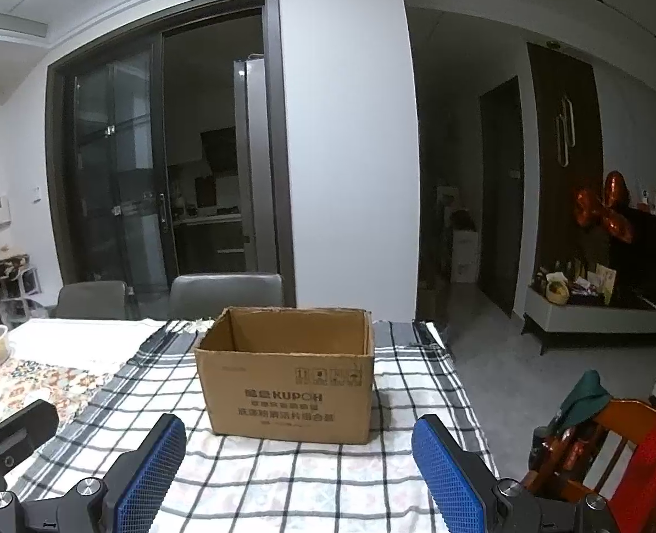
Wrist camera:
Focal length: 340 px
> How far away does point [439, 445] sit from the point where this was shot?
Estimated at 0.09 m.
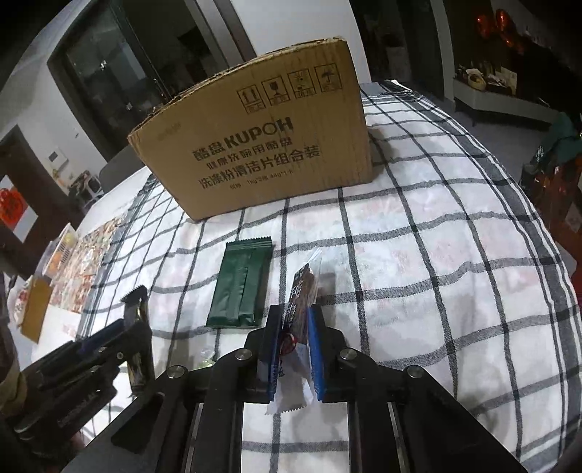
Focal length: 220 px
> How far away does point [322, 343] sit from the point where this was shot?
Estimated at 0.08 m.
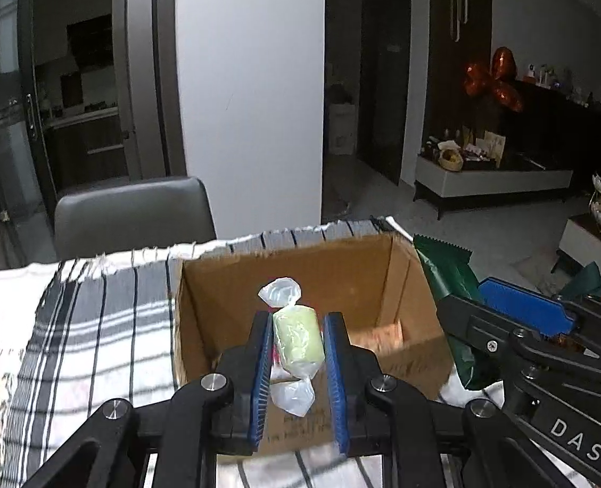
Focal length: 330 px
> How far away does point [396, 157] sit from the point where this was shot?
Estimated at 2.81 m.
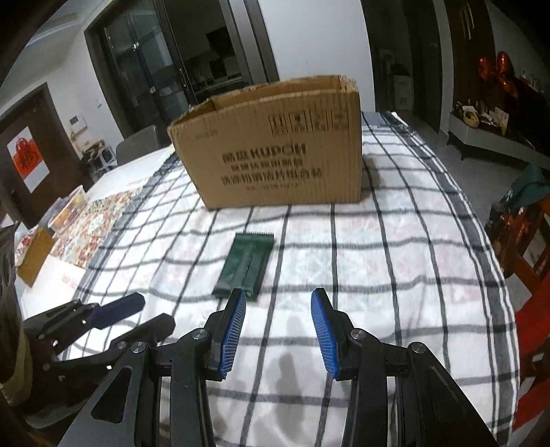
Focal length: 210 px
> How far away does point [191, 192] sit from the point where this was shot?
Estimated at 0.39 m.
